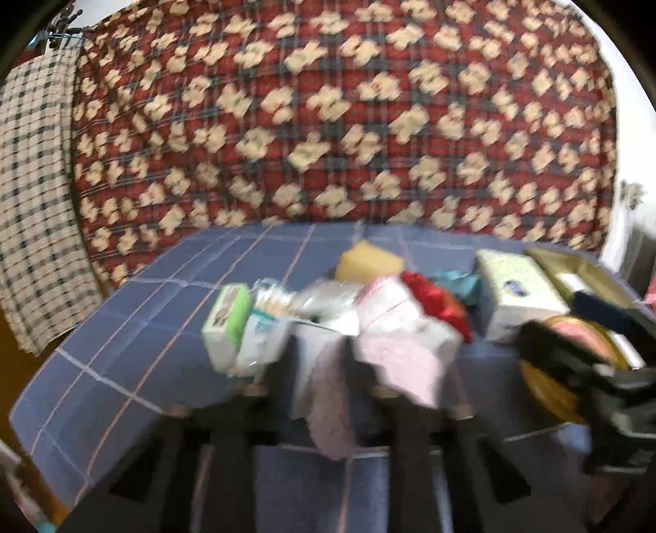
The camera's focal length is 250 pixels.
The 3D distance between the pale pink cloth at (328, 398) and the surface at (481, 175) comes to 55.1 cm.
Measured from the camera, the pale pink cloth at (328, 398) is 10.5 cm away.
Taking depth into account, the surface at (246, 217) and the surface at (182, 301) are 31.8 cm apart.
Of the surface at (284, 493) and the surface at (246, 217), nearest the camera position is the surface at (284, 493).
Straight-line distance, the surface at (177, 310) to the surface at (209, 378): 12.3 cm.
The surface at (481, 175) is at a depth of 42.9 cm.
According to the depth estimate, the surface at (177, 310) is 26.6 cm from the camera.
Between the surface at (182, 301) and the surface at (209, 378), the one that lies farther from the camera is the surface at (182, 301).
